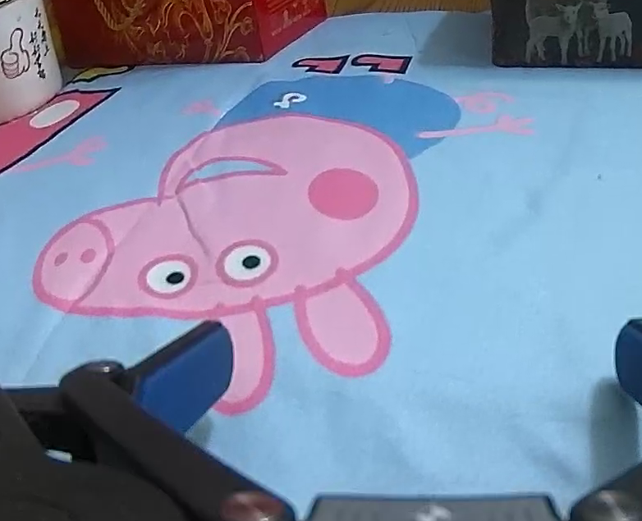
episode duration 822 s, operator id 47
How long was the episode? 822 s
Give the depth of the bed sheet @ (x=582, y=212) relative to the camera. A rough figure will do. 20 cm.
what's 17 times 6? 102
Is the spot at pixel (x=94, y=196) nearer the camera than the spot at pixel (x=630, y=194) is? No.
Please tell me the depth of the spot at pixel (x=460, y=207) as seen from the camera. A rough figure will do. 21 cm.
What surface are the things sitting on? A light blue printed cloth
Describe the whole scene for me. A light blue cloth printed with a pink cartoon pig, upside down from this view, covers most of the frame. A red box with gold patterns, a white cup with black markings and a dark item with pale animal figures sit along the far edge. Black and blue gripper fingers show at the bottom left and right.
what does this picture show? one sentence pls A gripper's view of a blue cloth with a pink cartoon pig on it, with a few items along the back edge.
